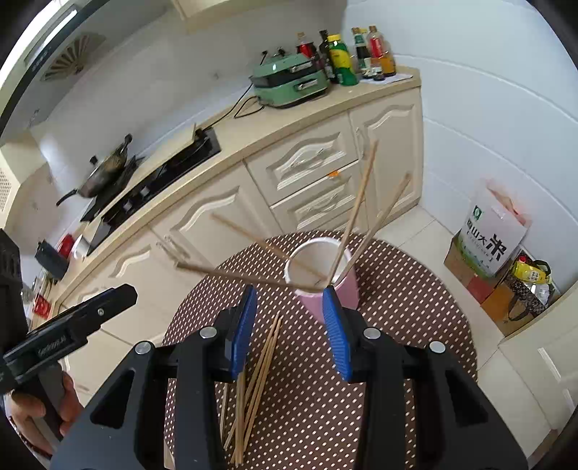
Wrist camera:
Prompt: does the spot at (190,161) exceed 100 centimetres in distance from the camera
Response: No.

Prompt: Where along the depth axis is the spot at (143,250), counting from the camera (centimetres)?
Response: 71.1 centimetres.

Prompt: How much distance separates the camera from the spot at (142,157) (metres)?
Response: 0.919 metres.

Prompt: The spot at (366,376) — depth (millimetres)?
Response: 63 millimetres.

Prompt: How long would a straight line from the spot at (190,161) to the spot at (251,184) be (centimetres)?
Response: 25.7 centimetres.

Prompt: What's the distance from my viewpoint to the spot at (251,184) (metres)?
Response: 0.729 metres.

